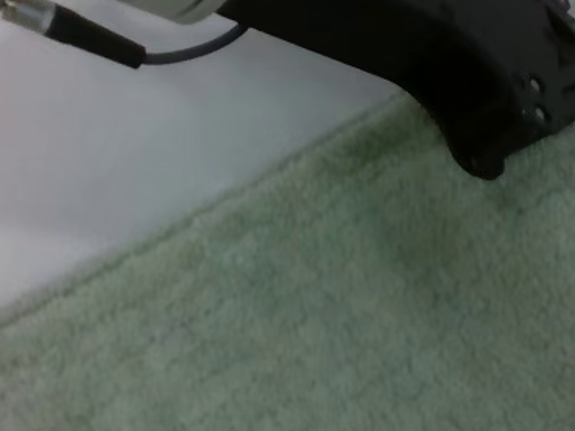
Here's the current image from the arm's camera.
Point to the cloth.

(405,423)

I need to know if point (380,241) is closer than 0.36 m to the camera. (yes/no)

yes

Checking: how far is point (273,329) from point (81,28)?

distance from point (273,329) to point (81,28) is roughly 0.097 m

